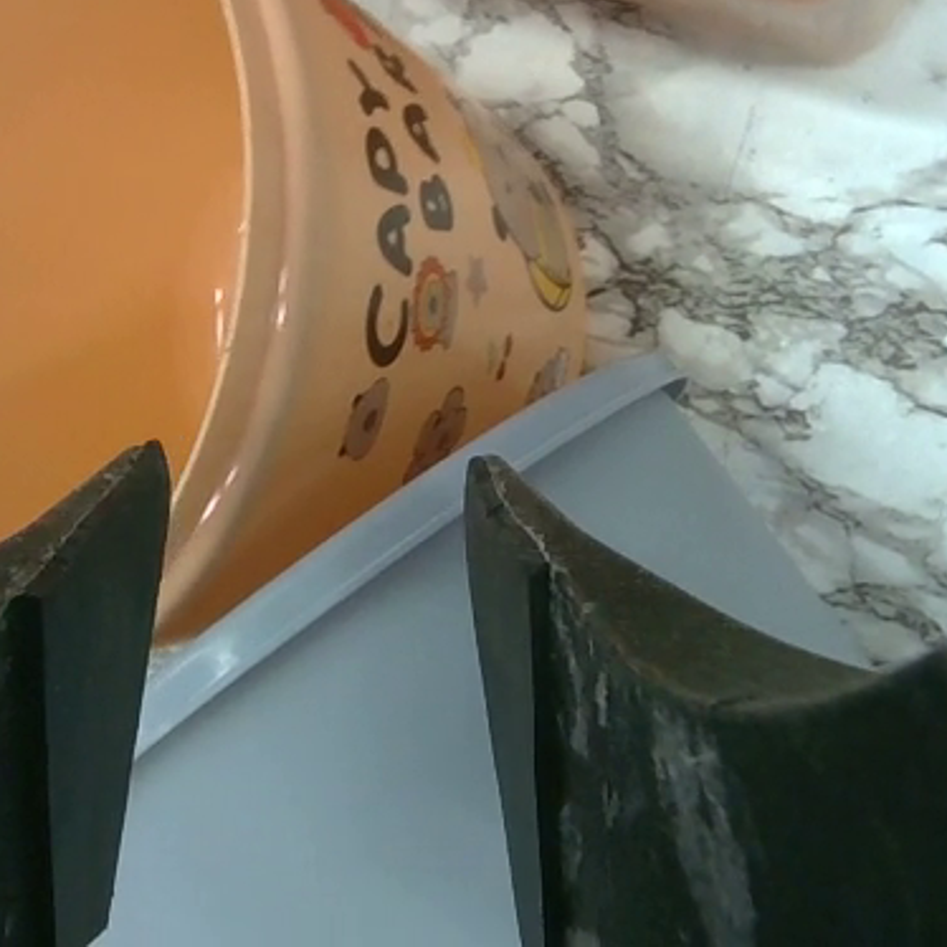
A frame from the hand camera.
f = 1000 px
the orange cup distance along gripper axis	8.2 in
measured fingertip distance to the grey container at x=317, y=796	2.8 in
